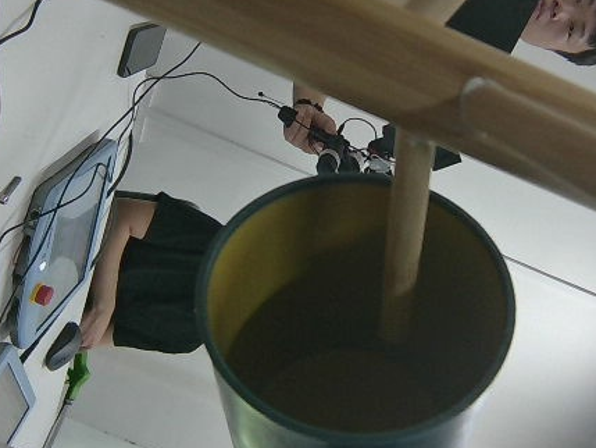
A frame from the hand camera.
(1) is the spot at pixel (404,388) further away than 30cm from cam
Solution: No.
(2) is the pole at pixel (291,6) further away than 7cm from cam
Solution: Yes.
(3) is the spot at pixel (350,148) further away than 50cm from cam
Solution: Yes.
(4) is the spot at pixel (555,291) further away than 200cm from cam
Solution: Yes.
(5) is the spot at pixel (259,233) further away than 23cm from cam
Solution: No.
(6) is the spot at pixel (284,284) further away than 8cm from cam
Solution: Yes.
